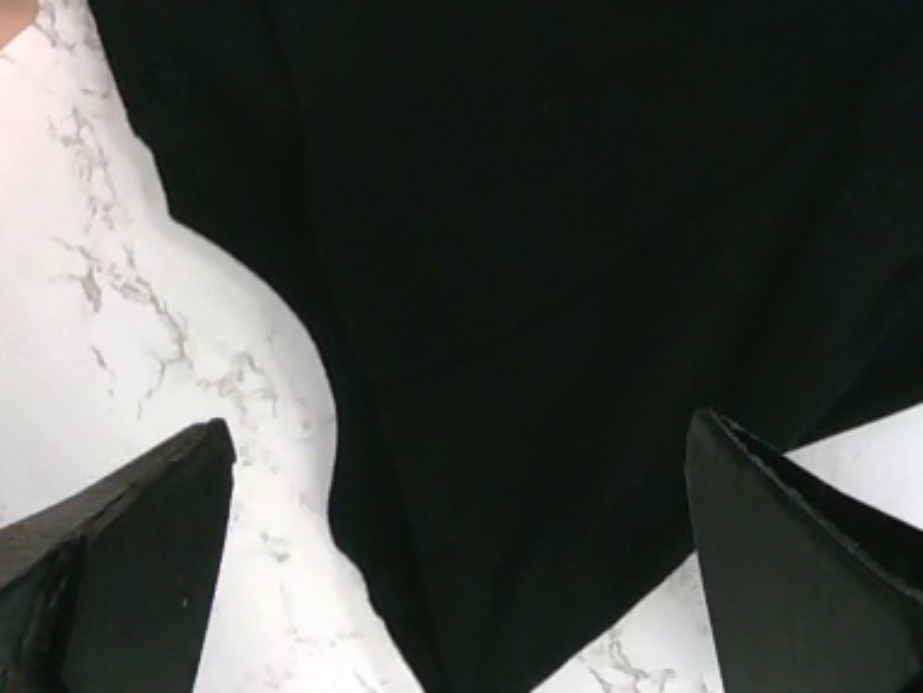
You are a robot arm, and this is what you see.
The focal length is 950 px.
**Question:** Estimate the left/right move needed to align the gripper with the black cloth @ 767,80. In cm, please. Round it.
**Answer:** right: 8

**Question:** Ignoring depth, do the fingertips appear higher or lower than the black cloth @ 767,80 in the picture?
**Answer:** lower

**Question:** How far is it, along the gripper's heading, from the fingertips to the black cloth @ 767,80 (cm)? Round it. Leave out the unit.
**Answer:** 13

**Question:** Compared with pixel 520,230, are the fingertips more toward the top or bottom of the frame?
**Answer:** bottom

